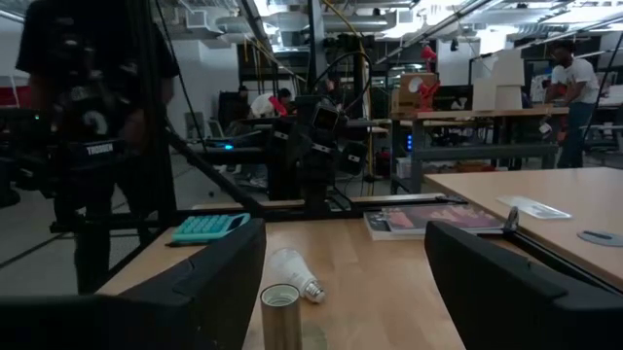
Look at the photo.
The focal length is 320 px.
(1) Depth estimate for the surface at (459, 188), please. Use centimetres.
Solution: About 100.8 centimetres.
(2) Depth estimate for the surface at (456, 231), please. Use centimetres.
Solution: About 9.5 centimetres.
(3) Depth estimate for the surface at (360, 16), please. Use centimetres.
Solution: About 522.6 centimetres.
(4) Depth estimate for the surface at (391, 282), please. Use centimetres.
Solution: About 47.6 centimetres.
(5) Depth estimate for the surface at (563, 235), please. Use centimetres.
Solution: About 61.8 centimetres.
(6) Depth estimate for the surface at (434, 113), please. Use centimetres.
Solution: About 254.9 centimetres.
